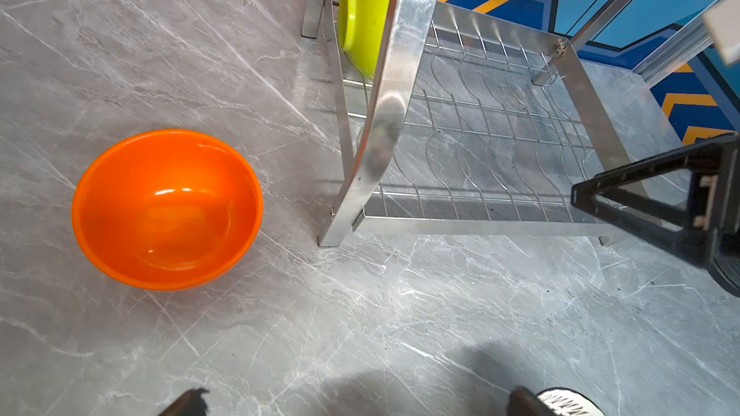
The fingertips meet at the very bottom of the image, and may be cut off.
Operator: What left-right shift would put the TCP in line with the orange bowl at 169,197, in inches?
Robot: The side-to-side move that centers the gripper on the orange bowl at 169,197 is 5.7 inches left.
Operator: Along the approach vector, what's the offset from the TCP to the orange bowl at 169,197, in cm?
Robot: The orange bowl at 169,197 lies ahead of the gripper tips, along the gripper axis, by 15.9 centimetres.
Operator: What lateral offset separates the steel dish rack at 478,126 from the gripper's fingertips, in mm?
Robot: Measured sideways from the fingers, the position of the steel dish rack at 478,126 is 163 millimetres right.
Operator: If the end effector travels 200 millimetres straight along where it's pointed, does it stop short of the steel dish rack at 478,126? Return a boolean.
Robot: true
